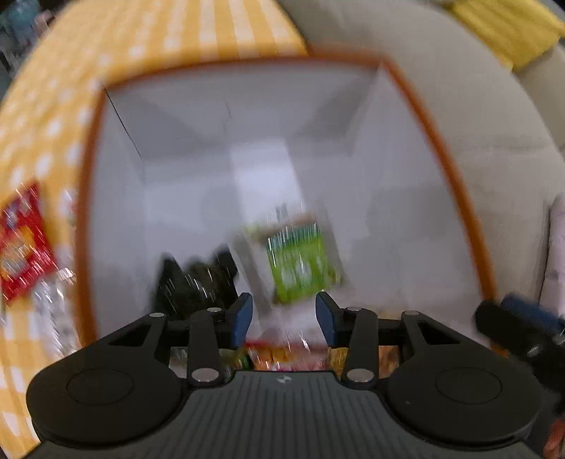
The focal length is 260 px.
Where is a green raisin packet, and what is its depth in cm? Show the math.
Pixel: (300, 265)
Endpoints: (282, 227), (309, 296)
Size in the image = √((309 - 282)² + (296 - 227)²) = 74 px
True size ≈ 5.5 cm
Depth = focal length × true size / size in the image = 260 × 5.5 / 74 = 19.3 cm
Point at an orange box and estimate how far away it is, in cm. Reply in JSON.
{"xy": [459, 197], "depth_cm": 13.6}
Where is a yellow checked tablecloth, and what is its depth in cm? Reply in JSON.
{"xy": [211, 28], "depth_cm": 30.7}
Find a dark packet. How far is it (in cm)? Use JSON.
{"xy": [198, 282], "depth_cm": 16.7}
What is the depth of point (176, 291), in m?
0.163
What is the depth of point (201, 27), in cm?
30.6
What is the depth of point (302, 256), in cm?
19.3
